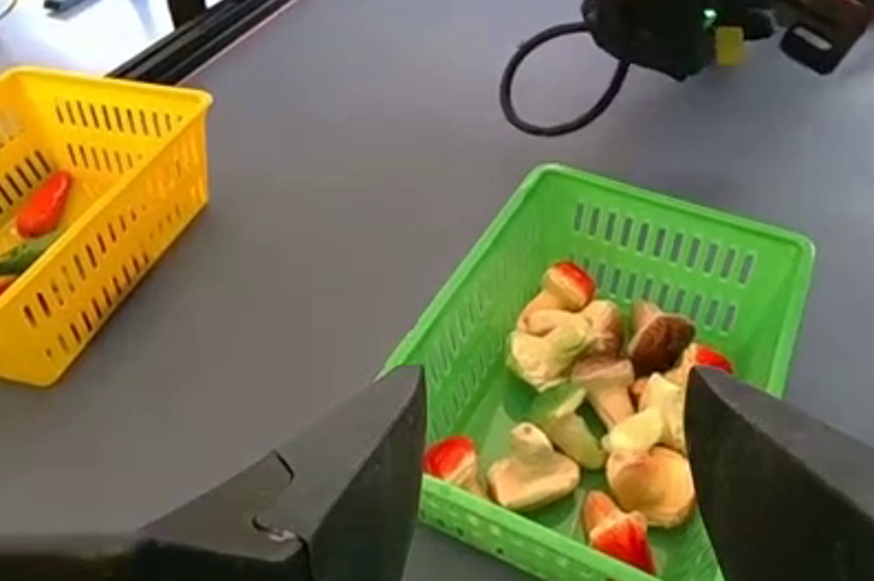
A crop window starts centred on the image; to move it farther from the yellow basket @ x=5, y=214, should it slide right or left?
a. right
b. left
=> a.
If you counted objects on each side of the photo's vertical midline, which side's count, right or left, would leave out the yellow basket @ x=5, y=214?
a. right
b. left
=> a.
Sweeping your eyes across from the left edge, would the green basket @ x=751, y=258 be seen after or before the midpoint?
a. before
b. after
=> b.
